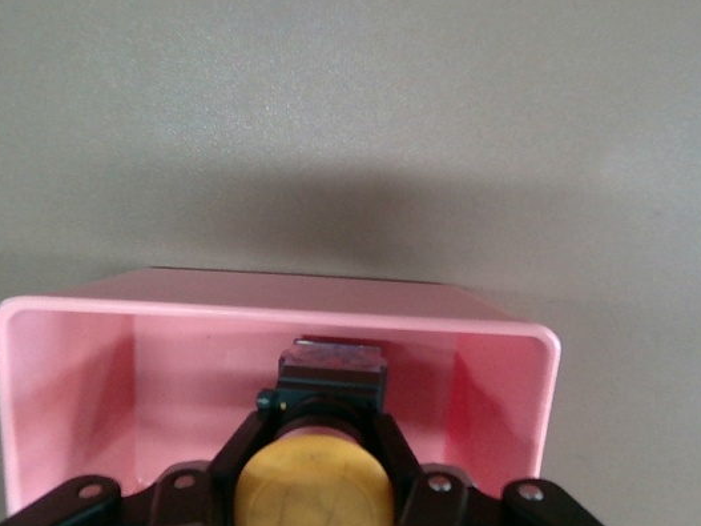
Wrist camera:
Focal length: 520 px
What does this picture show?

A black robot gripper with a round yellow part reaches into an open pink container on a plain grey surface.

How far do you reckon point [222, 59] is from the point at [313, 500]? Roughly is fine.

15 centimetres.

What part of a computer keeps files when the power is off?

The storage drive

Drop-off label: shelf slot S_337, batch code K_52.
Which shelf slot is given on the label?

S_337

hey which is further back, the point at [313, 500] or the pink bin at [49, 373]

The pink bin.

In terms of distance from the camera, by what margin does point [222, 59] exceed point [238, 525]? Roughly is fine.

6 centimetres.

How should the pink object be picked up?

Grip one of its thin walls at the rim and lift gently.

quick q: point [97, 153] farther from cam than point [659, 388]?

No.

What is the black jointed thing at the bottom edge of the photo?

A robot gripper

